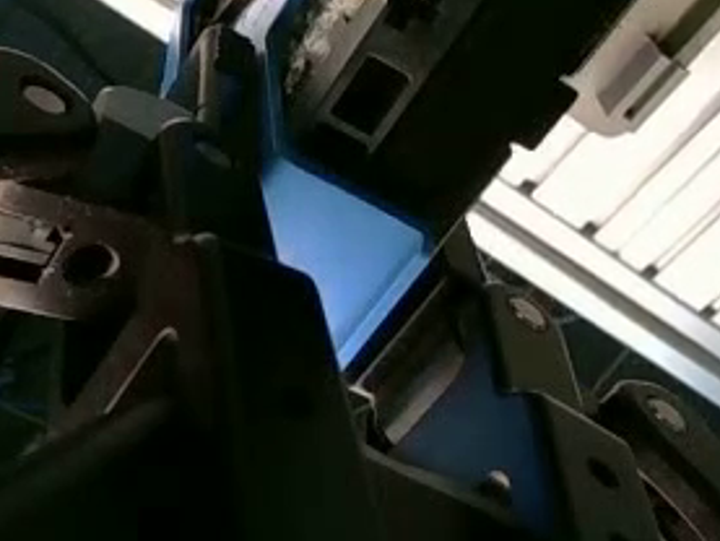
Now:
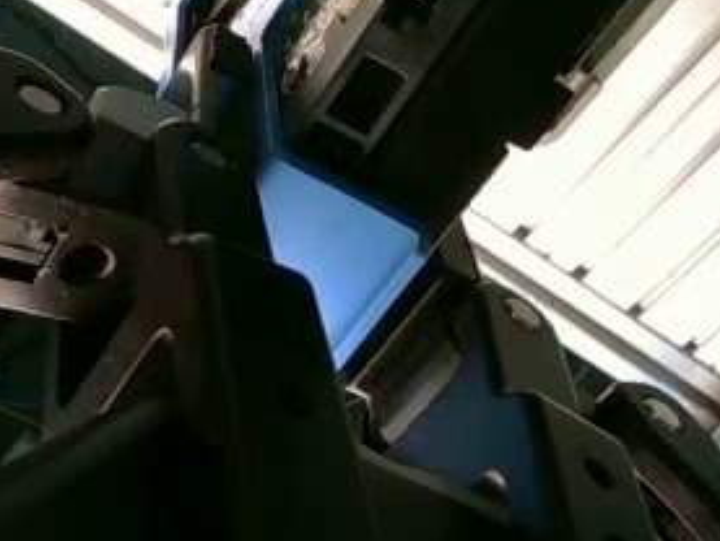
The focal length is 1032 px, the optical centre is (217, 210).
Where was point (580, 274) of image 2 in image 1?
[651, 273]
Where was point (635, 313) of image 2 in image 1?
[708, 314]
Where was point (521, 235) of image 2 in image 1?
[589, 232]
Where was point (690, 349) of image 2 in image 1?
out of view
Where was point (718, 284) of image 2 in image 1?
out of view
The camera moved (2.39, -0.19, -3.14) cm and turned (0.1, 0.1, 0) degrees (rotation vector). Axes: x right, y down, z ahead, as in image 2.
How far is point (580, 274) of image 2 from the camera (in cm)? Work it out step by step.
In image 1: (651, 273)
Lens distortion: small
Corrected for the turn = (651, 273) rotated by (-0.1, -0.1, 0) degrees = (649, 275)
Disparity in x = 649 - 580 = 69 px
Pixels from centre = 649 - 217 = 432 px
Depth = (focal length * move right - pixels from centre * move ahead) / disparity = (1032 * 2.39 - 432 * (-3.14)) / 69 = (2466.48 - (-1356.48)) / 69 = 3822.96 / 69 = 55.4 cm
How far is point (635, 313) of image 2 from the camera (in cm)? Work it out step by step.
In image 1: (708, 314)
Lens distortion: small
Corrected for the turn = (708, 314) rotated by (-0.1, -0.1, 0) degrees = (706, 316)
Disparity in x = 706 - 635 = 71 px
Pixels from centre = 706 - 217 = 489 px
Depth = (focal length * move right - pixels from centre * move ahead) / disparity = (1032 * 2.39 - 489 * (-3.14)) / 71 = (2466.48 - (-1535.46)) / 71 = 4001.94 / 71 = 56.4 cm
